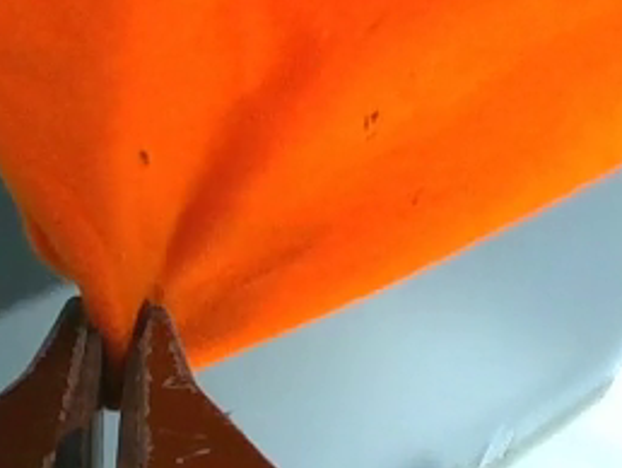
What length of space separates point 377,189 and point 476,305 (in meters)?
0.429

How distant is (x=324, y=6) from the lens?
0.147 metres

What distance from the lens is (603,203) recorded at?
1.963 ft

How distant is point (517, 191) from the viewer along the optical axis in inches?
6.31

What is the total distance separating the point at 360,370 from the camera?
1.703 feet

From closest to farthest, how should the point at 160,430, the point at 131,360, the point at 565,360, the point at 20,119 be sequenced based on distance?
the point at 160,430 < the point at 131,360 < the point at 20,119 < the point at 565,360

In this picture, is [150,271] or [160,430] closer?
[160,430]

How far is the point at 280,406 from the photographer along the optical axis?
48.4 centimetres

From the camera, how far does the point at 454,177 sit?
0.155 meters

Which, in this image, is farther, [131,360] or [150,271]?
[150,271]

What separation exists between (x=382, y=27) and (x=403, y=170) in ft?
0.073

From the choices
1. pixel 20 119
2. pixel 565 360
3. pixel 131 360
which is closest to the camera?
pixel 131 360

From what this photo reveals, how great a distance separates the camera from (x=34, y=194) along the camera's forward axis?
0.135 m

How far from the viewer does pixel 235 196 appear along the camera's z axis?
0.465 feet

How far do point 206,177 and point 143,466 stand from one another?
0.065 meters

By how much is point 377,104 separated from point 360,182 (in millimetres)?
12

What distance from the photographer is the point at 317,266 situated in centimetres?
15.3

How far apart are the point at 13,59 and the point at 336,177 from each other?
2.06 inches

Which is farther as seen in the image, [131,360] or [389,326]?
[389,326]

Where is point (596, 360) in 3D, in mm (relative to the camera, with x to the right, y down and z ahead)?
(230, 103, 818)

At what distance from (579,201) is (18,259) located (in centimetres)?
37.6

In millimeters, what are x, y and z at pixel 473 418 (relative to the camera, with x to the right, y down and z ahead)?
(114, 132, 706)

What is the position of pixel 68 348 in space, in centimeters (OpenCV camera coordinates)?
(-3.1, 1.5, 11.7)
